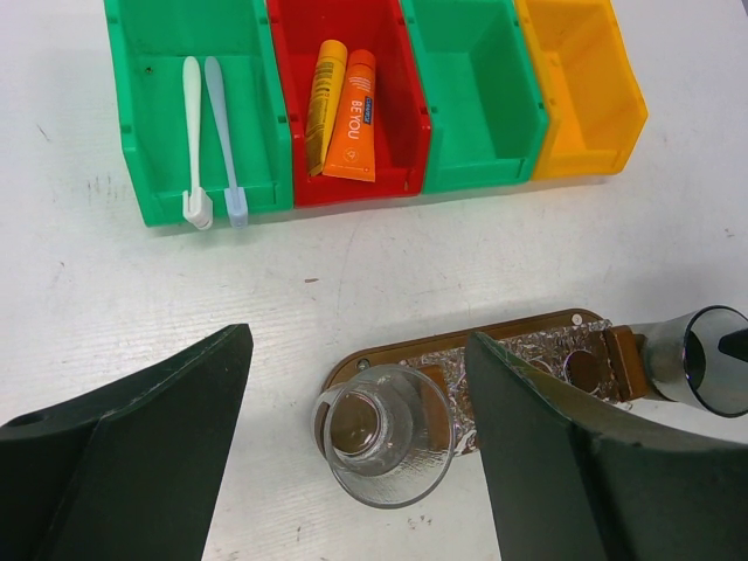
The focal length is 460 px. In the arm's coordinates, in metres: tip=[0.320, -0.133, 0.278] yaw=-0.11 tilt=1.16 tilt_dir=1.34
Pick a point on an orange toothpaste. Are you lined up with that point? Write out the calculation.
Orange toothpaste: at (348, 160)
Where the gripper would land if it went straight down: (285, 378)
Offset right in the image ≈ 0.039 m
Offset up in the image ≈ 0.185 m
Image right, in the arm's axes = (cos(yaw), sin(yaw)) = (cos(-0.11), sin(-0.11)) = (0.994, -0.110)
Image up, in the arm's axes = (-sin(yaw), cos(yaw)) = (0.110, 0.994)
Move = offset right × image right + offset up × image up = 0.039 × (0.994, -0.110) + 0.185 × (0.110, 0.994) = (0.059, 0.180) m
Goal = tip + move = (0.320, -0.133) + (0.059, 0.180) = (0.379, 0.047) m
Distance to move = √(0.059² + 0.180²) = 0.189 m
Lined up (within 0.02 m)? 0.189 ≥ 0.02, so no
